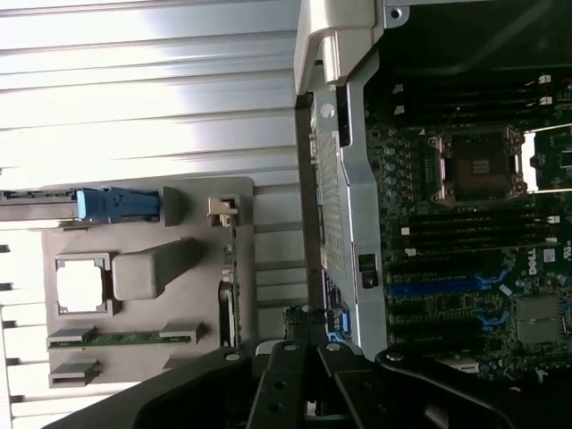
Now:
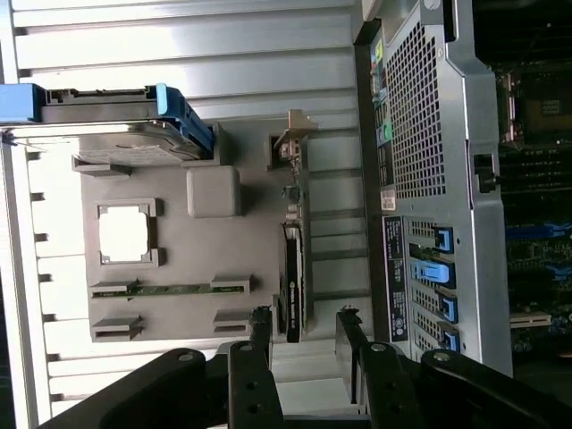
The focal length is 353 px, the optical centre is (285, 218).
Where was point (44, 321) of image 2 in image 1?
[7, 365]
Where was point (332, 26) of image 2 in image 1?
[276, 88]
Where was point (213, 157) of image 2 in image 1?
[159, 220]
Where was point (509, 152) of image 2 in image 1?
[442, 209]
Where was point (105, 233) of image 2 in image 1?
[63, 286]
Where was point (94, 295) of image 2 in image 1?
[51, 344]
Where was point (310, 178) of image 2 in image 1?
[256, 232]
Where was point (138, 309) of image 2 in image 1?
[94, 355]
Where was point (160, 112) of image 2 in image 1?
[80, 214]
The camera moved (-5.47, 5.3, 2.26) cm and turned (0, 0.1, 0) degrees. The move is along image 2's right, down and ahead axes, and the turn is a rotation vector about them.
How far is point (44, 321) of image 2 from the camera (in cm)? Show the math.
Same point in image 1: (7, 365)
Lens distortion: small
With the camera's turn undone = (7, 365) rotated by (0, -0.1, 0) degrees = (6, 365)
Disparity in y = 365 - 321 = 44 px
Pixels from centre = 365 - 218 = 147 px
Depth = (focal length * move down - pixels from centre * move ahead) / disparity = (353 * 5.3 - 147 * 2.26) / 44 = (1870.9 - 332.22) / 44 = 1538.68 / 44 = 35.0 cm
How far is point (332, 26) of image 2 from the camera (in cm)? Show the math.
Same point in image 1: (276, 88)
Lens distortion: small
With the camera's turn undone = (276, 88) rotated by (0, -0.1, 0) degrees = (275, 88)
Disparity in y = 88 - 26 = 62 px
Pixels from centre = 88 - 218 = -130 px
Depth = (focal length * move down - pixels from centre * move ahead) / disparity = (353 * 5.3 - (-130) * 2.26) / 62 = (1870.9 - (-293.8)) / 62 = 2164.7 / 62 = 34.9 cm
